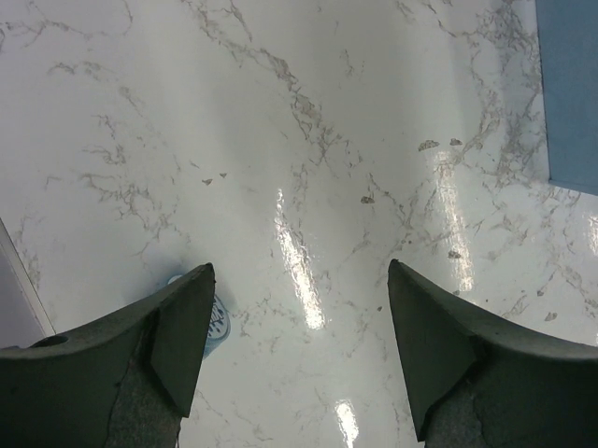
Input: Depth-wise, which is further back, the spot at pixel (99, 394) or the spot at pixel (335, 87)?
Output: the spot at pixel (335, 87)
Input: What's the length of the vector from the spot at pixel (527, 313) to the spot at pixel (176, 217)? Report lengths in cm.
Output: 30.5 centimetres
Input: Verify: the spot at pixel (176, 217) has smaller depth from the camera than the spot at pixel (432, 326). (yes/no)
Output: no
